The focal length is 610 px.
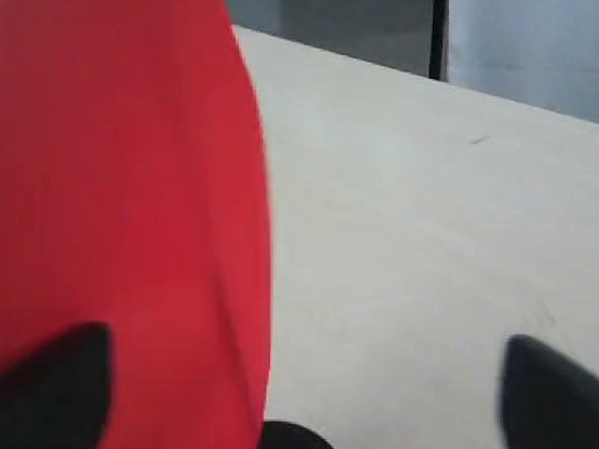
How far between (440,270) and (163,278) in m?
0.25

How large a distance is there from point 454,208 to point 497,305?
3.55 inches

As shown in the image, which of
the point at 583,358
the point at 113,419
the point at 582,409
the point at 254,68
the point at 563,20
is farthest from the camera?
the point at 563,20

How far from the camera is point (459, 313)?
32.6cm

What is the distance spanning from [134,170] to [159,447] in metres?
0.07

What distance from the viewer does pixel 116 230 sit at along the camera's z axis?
0.12 meters

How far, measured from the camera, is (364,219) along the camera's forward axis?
0.40m

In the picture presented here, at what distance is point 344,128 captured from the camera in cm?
50.1

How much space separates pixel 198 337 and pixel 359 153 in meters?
0.33

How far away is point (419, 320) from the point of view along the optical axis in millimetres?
323

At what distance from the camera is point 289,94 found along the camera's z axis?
55.9 cm

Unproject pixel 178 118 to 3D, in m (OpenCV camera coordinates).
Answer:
(-0.024, -0.021, 0.124)

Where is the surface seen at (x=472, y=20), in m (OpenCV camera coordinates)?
(0.346, -0.409, 1.243)

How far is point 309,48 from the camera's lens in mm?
648

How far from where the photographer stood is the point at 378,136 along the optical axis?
486 millimetres

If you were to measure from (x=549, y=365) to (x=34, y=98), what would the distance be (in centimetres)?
9.3

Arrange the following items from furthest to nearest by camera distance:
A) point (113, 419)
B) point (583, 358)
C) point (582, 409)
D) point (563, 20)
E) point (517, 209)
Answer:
point (563, 20) > point (517, 209) > point (583, 358) > point (113, 419) > point (582, 409)

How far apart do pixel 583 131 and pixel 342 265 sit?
0.24 metres

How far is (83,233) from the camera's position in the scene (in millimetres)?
110

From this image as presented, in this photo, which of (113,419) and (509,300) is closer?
(113,419)

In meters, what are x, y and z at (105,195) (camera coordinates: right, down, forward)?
(-0.035, -0.005, 0.112)

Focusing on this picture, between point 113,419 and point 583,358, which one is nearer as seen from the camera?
point 113,419

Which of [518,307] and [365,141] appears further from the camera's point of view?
[365,141]
